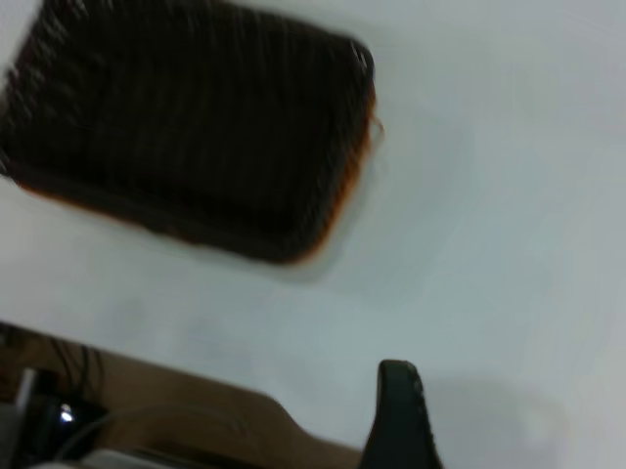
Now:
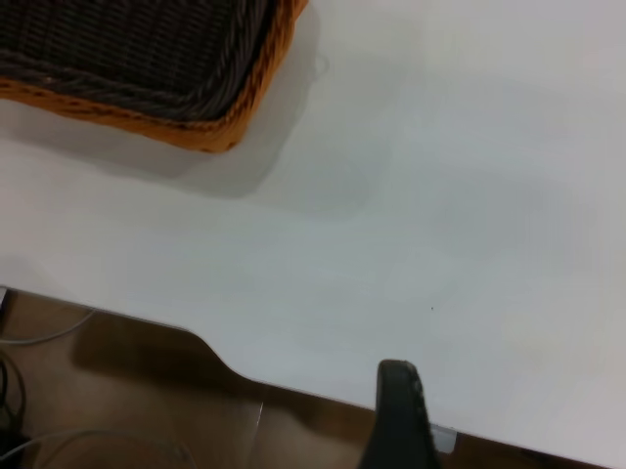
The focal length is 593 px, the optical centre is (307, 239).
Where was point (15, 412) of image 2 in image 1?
[94, 387]
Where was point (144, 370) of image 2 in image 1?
hidden
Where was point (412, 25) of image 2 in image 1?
[460, 132]
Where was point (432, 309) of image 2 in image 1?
[469, 389]
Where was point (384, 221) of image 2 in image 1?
[431, 310]
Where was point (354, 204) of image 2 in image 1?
[406, 295]
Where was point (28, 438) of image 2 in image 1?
[107, 408]
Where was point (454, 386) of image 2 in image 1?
[484, 454]
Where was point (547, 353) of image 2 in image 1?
[563, 430]
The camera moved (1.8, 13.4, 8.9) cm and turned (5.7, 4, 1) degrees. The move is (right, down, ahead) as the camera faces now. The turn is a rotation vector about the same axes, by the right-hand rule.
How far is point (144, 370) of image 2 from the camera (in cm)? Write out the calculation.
Same point in image 1: hidden, so can't triangulate
Depth ≈ 126.1 cm
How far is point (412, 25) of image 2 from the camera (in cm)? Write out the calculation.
Same point in image 1: (460, 132)
Lens distortion: small
Without the rotation = (460, 132) rotated by (-5.7, -4, -1) degrees = (414, 191)
Shift in y = 191 - 25 = 166 px
Pixels from centre = 191 - 239 = -48 px
Depth = (focal length * move down - pixels from centre * move ahead) / shift = (593 * 13.4 - (-48) * 8.9) / 166 = (7946.2 - (-427.2)) / 166 = 8373.4 / 166 = 50.4 cm
